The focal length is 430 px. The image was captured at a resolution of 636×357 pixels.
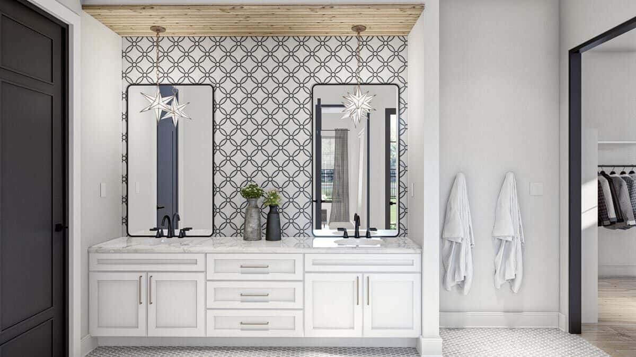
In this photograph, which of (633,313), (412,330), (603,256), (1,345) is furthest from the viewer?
(603,256)

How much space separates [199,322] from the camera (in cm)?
307

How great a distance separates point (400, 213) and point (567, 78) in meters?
1.71

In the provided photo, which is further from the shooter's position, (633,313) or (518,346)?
(633,313)

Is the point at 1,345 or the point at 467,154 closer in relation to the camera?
the point at 1,345

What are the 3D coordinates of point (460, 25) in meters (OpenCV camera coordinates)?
(1.18, -1.27, 3.59)

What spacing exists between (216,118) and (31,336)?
1969 mm

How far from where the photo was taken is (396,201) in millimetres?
3596

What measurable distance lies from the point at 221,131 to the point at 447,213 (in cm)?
197

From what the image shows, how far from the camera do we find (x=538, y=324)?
3590 millimetres

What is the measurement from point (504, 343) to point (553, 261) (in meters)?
0.86

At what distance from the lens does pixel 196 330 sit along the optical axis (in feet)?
10.1

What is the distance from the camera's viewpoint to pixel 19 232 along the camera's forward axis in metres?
2.45

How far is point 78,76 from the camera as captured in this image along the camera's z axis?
2.90 m

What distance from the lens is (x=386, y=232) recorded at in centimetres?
360

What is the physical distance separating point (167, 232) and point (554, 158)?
327 centimetres

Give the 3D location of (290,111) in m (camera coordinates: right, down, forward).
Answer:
(-0.23, -0.55, 3.61)

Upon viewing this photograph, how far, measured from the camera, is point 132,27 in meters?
3.35

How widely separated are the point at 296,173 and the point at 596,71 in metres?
3.92

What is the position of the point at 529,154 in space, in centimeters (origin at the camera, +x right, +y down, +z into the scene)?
(174, -20, 358)

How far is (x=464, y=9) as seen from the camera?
3.59 meters

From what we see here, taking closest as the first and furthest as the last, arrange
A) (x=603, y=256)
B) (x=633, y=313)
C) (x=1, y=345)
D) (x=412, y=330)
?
(x=1, y=345), (x=412, y=330), (x=633, y=313), (x=603, y=256)

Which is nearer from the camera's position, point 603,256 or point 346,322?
point 346,322
